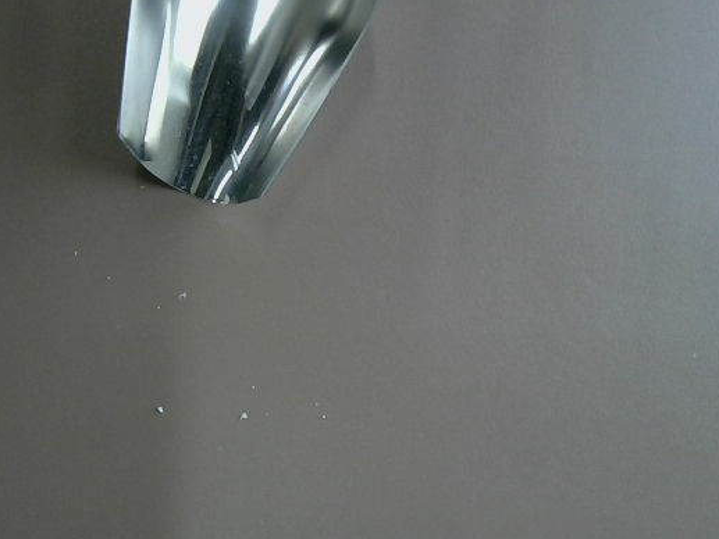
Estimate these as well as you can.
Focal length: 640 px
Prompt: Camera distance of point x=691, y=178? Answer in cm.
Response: 31.6

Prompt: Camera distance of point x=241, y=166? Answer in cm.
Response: 28.2

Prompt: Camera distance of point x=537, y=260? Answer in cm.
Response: 31.1

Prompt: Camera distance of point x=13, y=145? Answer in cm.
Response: 28.5

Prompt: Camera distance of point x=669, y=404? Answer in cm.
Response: 32.2

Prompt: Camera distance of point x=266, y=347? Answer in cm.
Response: 30.2

